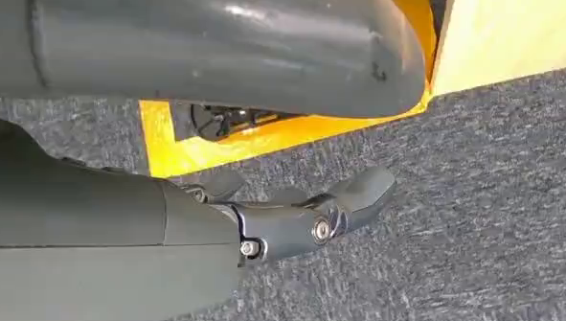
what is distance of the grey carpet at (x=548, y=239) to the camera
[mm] 573mm
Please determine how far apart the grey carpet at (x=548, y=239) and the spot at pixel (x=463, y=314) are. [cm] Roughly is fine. 16cm
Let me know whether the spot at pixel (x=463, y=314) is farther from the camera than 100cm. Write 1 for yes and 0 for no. 0
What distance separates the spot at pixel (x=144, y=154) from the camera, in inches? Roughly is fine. 30in
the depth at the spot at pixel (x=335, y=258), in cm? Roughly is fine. 65cm
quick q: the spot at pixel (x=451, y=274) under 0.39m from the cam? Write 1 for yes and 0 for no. 0
